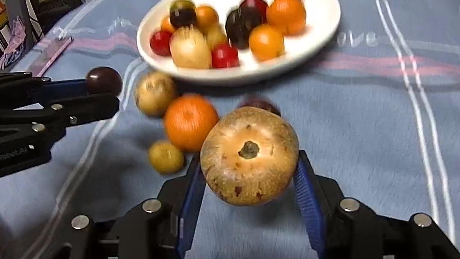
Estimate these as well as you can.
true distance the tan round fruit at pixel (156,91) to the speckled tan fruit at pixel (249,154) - 14.8 centimeters
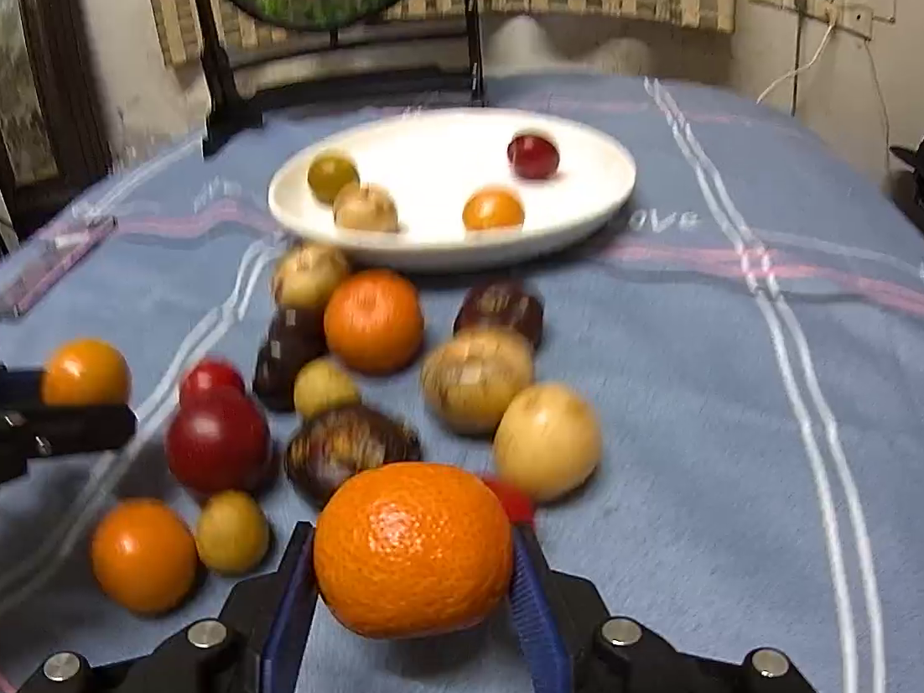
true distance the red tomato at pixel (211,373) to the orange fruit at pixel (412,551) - 14.4 centimeters
